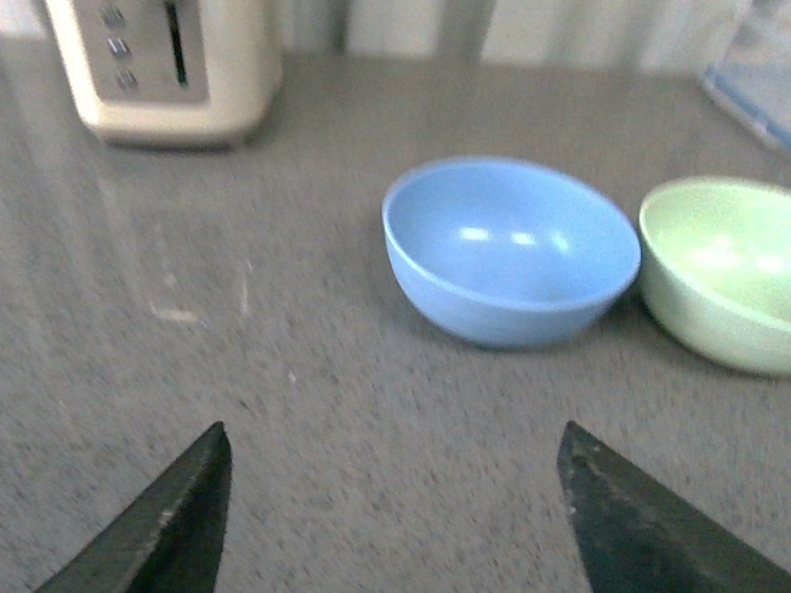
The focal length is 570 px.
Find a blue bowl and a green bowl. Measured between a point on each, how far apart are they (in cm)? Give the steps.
Blue bowl: pixel (512, 255), depth ~ 35.3 cm
Green bowl: pixel (715, 234), depth ~ 35.9 cm
Offset across the image ~ 13.3 cm
Depth offset = 35.9 - 35.3 = 0.6 cm
Total distance = sqrt(offset across the image**2 + depth offset**2) = sqrt(13.3**2 + 0.6**2) = 13.3 cm
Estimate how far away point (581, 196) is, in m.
0.329
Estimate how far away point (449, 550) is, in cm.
22.9
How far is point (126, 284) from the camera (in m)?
0.342
